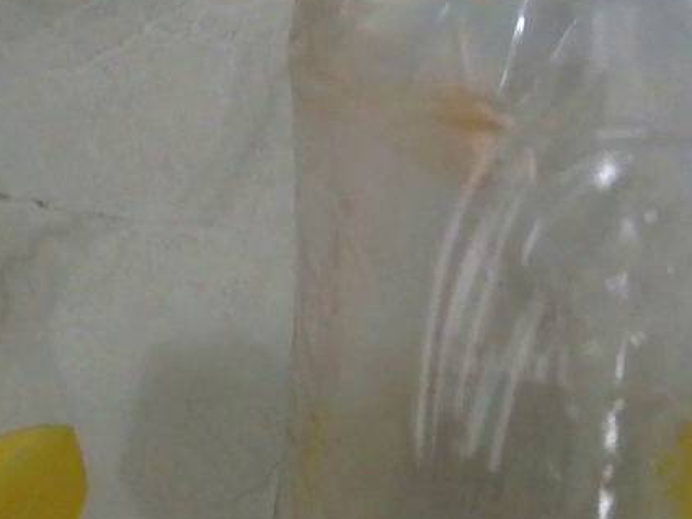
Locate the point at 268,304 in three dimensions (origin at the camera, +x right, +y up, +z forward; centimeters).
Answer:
(-1.4, -0.8, 11.5)

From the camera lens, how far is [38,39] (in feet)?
0.39

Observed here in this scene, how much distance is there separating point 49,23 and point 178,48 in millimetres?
26

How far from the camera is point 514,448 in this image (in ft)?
0.34

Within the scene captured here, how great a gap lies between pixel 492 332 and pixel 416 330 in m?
0.01

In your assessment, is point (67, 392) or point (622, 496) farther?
point (67, 392)

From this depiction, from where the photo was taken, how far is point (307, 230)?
11.3 centimetres

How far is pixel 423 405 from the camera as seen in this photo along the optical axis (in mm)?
107

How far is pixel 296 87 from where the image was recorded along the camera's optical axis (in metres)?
0.11

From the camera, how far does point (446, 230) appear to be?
0.348 feet

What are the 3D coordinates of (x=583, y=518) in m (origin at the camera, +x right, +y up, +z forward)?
(0.037, -0.040, 0.100)

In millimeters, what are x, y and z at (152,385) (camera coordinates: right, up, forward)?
(-35, -23, 118)

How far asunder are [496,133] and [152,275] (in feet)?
0.21

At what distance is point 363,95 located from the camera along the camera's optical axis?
10.9cm

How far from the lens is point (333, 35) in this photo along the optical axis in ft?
0.36

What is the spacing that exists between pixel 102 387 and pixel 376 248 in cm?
5.6

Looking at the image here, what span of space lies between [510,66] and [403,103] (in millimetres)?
19

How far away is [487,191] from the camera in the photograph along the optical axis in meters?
0.10

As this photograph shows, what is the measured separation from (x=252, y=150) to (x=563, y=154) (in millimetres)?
54
